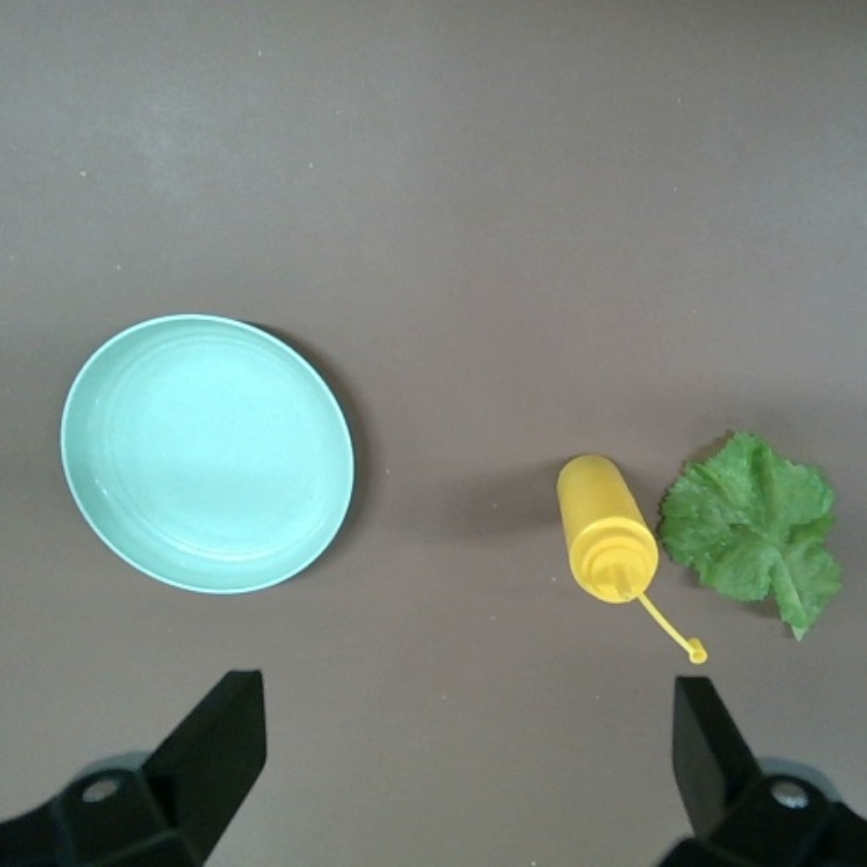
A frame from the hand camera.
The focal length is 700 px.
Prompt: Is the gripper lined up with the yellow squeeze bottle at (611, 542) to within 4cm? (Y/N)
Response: N

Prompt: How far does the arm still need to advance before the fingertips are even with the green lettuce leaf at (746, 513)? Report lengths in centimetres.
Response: Around 33.6cm

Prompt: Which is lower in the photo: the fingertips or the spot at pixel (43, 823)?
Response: The spot at pixel (43, 823)

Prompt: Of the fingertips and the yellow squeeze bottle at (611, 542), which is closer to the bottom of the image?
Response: The fingertips

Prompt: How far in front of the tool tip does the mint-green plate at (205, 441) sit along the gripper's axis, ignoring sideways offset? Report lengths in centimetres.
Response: Around 33.2cm

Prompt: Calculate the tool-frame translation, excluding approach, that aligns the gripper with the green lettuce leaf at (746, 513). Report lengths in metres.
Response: Right 0.177m / down 0.035m

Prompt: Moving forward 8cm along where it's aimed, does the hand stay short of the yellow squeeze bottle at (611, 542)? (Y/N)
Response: Y

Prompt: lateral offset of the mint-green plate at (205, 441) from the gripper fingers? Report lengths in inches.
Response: Left 8.2in

